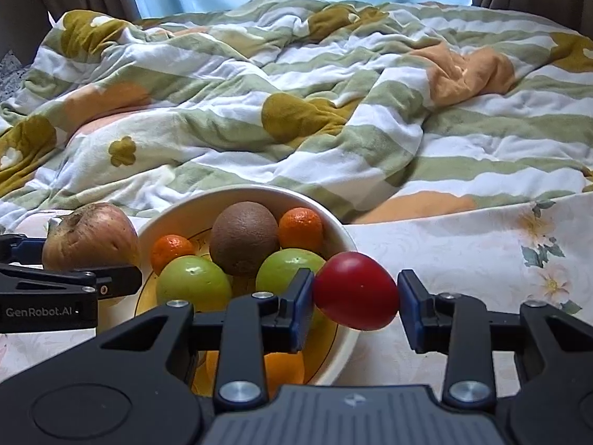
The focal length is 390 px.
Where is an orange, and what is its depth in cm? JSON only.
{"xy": [299, 226], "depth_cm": 26.1}
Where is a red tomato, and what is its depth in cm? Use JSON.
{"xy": [355, 290], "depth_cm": 12.4}
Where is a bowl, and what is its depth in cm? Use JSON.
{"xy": [331, 354], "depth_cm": 21.8}
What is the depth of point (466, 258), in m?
0.283
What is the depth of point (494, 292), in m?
0.258
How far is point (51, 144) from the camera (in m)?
0.754
